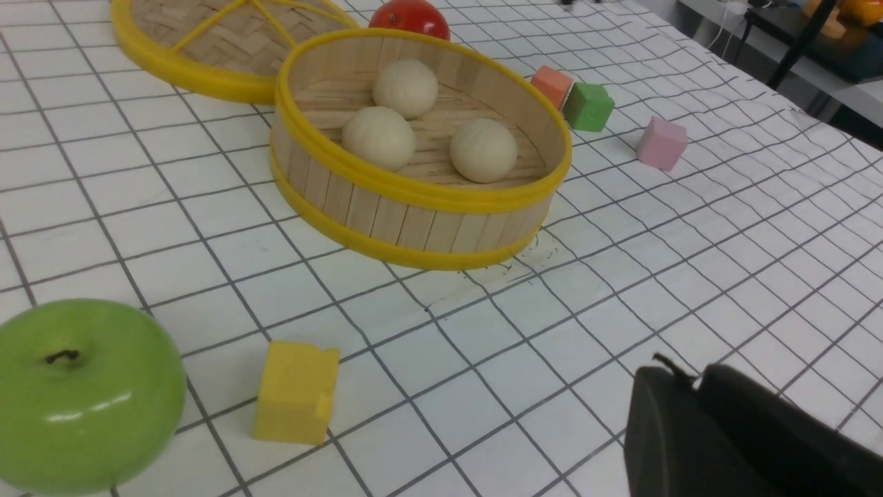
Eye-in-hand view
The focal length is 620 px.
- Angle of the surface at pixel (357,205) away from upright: 2 degrees
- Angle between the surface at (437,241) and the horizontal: 87 degrees
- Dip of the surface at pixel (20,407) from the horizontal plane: 35 degrees
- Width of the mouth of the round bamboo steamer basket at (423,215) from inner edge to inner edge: 21.3 centimeters
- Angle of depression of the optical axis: 39 degrees
